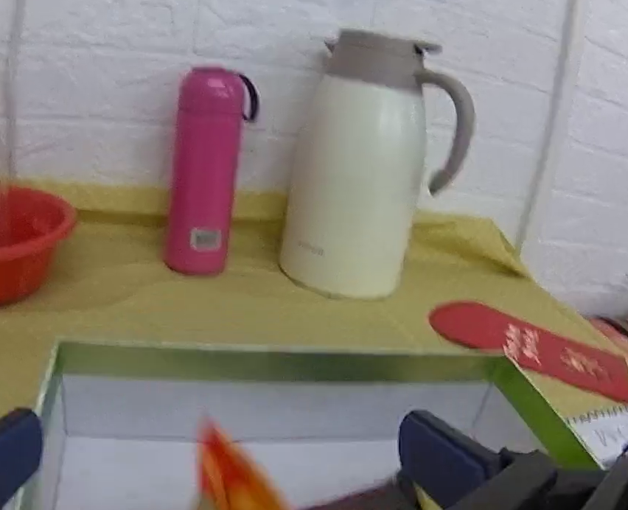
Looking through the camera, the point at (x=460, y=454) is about 11.3 cm away.
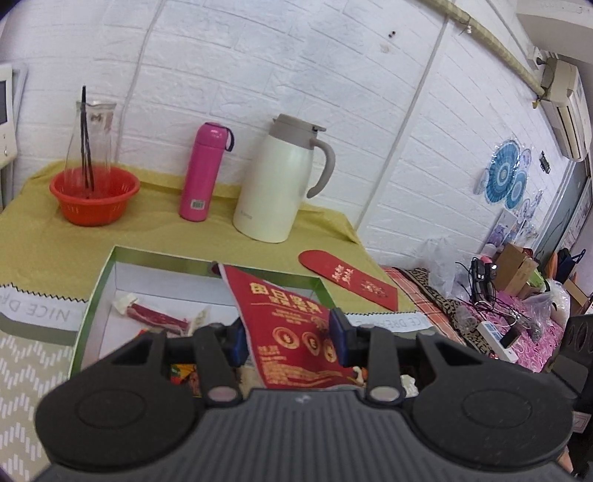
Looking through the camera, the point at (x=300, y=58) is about 49.9 cm away.
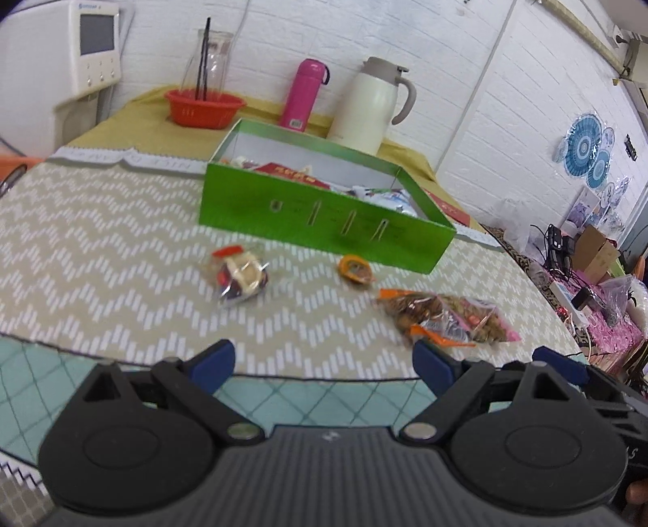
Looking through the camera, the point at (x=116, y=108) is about 53.9 cm away.
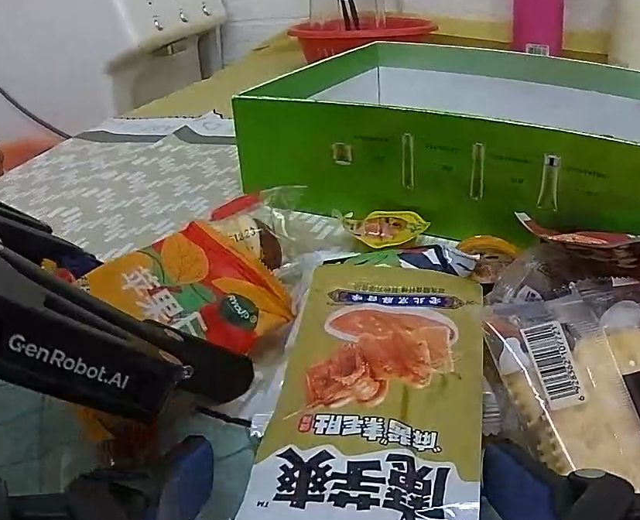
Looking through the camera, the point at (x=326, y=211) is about 33.2 cm away.
